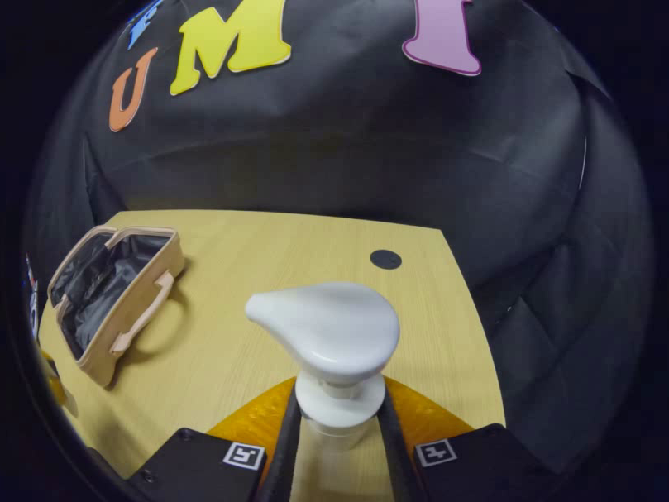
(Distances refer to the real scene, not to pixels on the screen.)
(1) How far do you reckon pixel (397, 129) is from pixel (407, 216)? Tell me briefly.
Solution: Around 22.5cm.
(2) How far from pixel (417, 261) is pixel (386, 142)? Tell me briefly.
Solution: Just about 27.0cm.
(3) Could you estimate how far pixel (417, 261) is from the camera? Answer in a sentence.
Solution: I'd estimate 45.2cm.
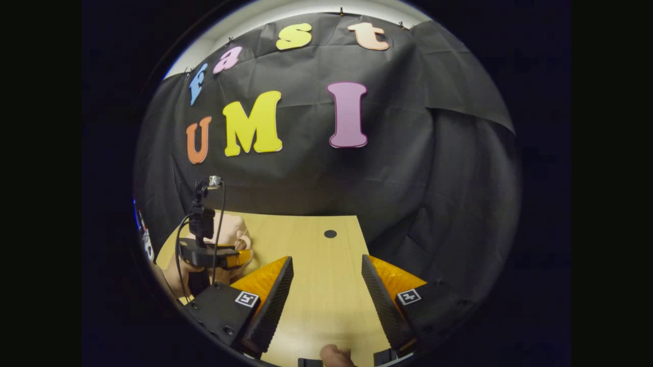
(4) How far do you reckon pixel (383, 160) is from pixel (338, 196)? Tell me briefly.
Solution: Around 29.2cm.
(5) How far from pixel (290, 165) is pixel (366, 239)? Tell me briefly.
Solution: Just about 65.9cm.
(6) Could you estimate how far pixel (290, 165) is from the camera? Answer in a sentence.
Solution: I'd estimate 68.6cm.
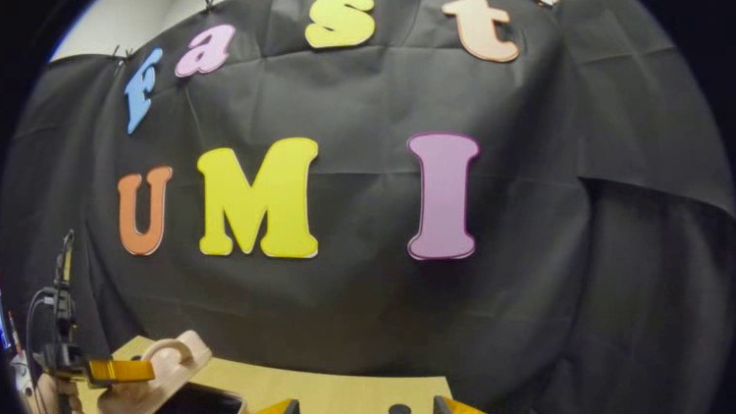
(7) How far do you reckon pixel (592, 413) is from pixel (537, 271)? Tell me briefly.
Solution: Around 59.5cm.
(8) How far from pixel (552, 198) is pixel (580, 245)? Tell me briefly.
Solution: Just about 18.2cm.
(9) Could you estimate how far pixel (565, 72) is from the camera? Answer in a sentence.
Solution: I'd estimate 72.6cm.
